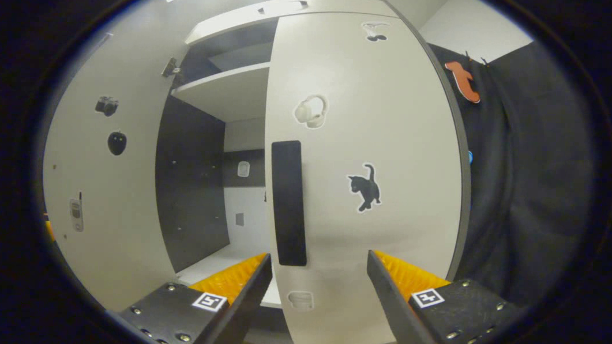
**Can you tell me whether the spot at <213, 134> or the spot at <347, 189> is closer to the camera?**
The spot at <347, 189>

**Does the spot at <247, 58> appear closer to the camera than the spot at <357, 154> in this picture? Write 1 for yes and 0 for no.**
0

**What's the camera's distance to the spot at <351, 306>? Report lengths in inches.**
7.4 in

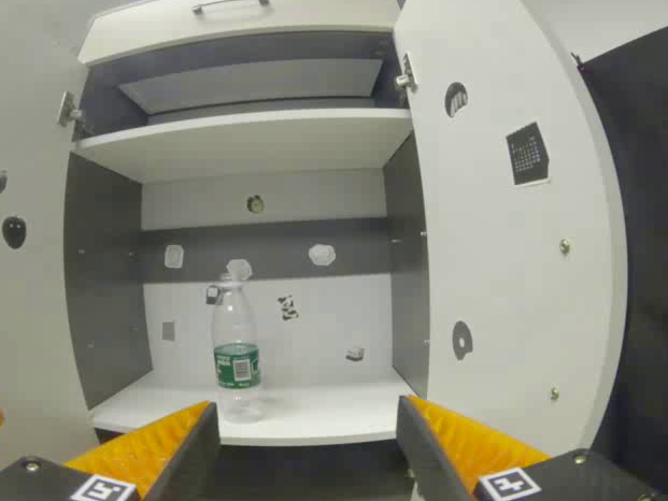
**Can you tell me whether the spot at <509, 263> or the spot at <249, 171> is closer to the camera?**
The spot at <509, 263>

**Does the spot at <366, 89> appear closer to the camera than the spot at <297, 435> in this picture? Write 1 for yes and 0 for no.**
0

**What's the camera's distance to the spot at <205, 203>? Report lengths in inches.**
24.2 in

